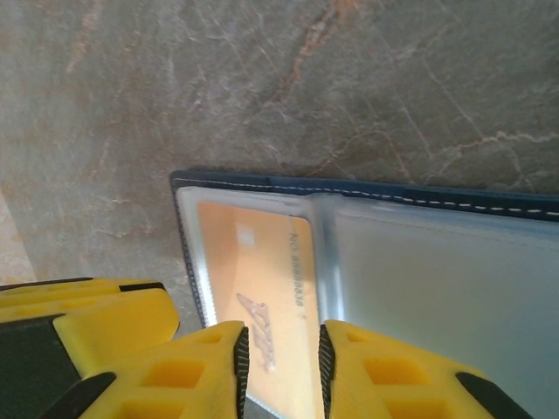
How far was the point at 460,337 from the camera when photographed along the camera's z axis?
0.085m

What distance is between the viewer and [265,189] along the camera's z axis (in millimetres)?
112

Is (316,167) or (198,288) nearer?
(316,167)

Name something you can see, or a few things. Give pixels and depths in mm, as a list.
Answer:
- little wider (279, 340): 121 mm

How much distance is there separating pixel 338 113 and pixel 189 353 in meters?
0.068

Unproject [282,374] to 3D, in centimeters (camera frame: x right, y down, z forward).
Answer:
(0.0, 6.2, 12.6)

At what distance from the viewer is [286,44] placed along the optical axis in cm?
9.5

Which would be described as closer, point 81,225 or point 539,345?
point 539,345

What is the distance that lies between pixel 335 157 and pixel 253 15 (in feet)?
0.158

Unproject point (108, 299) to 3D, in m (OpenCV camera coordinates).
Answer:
(-0.056, 0.030, 0.108)

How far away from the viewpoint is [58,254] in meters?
0.345

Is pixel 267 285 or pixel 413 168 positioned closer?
pixel 413 168

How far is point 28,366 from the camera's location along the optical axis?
84 mm

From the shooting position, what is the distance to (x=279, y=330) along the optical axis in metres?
0.119

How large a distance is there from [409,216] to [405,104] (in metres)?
0.027

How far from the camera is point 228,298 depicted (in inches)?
5.29

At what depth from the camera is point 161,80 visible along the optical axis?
13.8 cm

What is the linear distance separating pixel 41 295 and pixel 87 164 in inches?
4.73
